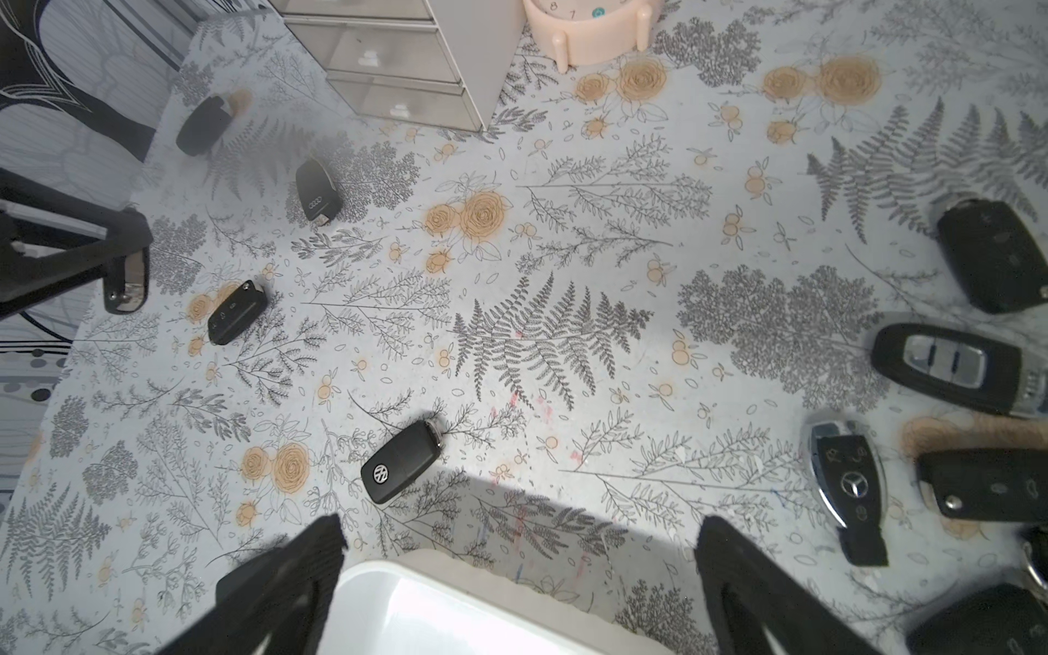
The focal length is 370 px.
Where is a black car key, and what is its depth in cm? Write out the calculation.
Pixel: (409, 451)
Edge pixels: (366, 490), (437, 429)
Span in pixels = sqrt((437 - 366)^2 + (490 - 429)^2) = 94 px
True span ≈ 6.8 cm
Depth = focal length * true span / span in pixels = 370 * 6.8 / 94 = 26.8 cm
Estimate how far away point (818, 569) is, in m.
0.22
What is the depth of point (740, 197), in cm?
27.2
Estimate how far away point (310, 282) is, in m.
0.36
